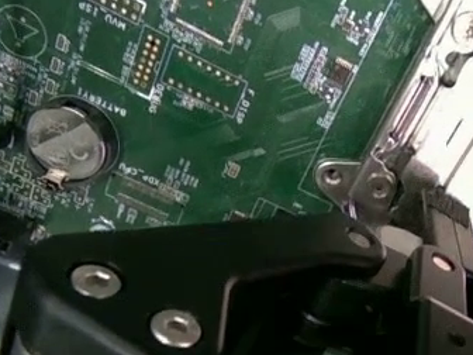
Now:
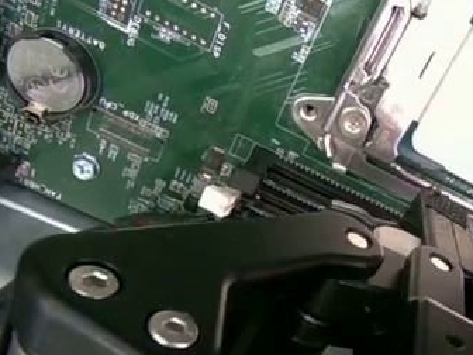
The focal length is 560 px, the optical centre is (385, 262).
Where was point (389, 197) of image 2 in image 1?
hidden
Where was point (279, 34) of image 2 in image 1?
[304, 101]
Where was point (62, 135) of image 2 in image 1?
[80, 200]
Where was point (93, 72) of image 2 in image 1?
[114, 139]
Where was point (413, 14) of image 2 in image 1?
[441, 83]
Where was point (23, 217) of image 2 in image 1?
hidden
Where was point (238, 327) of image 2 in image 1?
on the gripper
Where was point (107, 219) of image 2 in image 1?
hidden
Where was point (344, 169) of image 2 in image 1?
hidden
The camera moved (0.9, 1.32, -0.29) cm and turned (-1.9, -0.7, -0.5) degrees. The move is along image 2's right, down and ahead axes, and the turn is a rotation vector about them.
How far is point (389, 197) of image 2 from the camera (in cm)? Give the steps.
Match in image 1: hidden, so can't triangulate
Estimated depth ~ 17.1 cm
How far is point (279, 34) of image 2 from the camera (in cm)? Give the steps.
Match in image 1: (304, 101)
Lens distortion: small
Corrected for the turn = (304, 101) rotated by (1.9, 0.7, 0.5) degrees = (312, 80)
Disparity in y = 80 - 34 = 46 px
Pixels from centre = 80 - 262 = -182 px
Depth = (focal length * move down - pixels from centre * move ahead) / disparity = (560 * 1.32 - (-182) * (-0.29)) / 46 = (739.2 - 52.78) / 46 = 686.42 / 46 = 14.9 cm
